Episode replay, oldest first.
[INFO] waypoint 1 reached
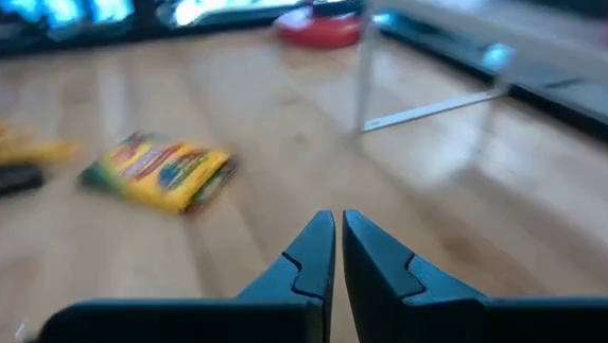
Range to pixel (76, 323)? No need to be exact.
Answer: 0.03 meters.
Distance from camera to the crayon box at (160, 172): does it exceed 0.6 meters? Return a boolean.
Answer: False
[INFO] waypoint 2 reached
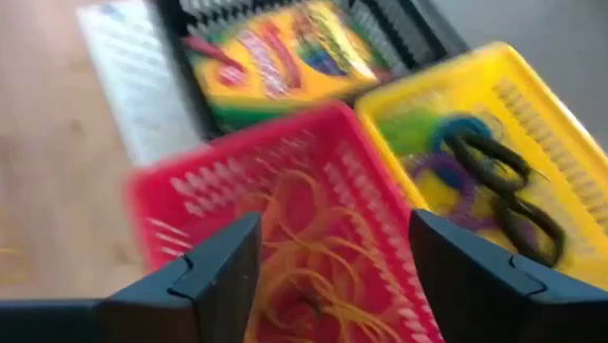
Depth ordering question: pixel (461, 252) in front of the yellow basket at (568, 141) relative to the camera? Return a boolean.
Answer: True
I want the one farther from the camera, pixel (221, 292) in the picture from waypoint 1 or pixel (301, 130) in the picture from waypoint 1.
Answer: Pixel (301, 130) in the picture from waypoint 1, by depth.
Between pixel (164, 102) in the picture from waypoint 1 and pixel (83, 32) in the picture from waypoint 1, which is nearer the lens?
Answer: Pixel (164, 102) in the picture from waypoint 1, by the look of it.
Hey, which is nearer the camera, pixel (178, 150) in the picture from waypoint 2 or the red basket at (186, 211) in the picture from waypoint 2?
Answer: The red basket at (186, 211) in the picture from waypoint 2 is in front.
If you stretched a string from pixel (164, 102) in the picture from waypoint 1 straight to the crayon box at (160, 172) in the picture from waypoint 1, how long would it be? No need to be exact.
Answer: Roughly 0.15 meters in a straight line.
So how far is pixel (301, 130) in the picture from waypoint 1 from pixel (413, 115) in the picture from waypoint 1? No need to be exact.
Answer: Around 0.13 meters, point to point.
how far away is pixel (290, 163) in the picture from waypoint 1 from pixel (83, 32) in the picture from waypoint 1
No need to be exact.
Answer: That's roughly 0.44 meters.
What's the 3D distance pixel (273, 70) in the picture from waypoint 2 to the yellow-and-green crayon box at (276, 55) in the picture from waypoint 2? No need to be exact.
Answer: Roughly 0.01 meters.
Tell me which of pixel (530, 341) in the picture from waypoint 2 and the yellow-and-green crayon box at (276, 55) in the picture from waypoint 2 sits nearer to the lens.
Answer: Should be pixel (530, 341) in the picture from waypoint 2.
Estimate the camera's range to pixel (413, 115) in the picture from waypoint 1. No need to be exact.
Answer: I'd estimate 0.38 meters.
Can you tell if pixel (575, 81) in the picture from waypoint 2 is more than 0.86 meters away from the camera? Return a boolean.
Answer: True
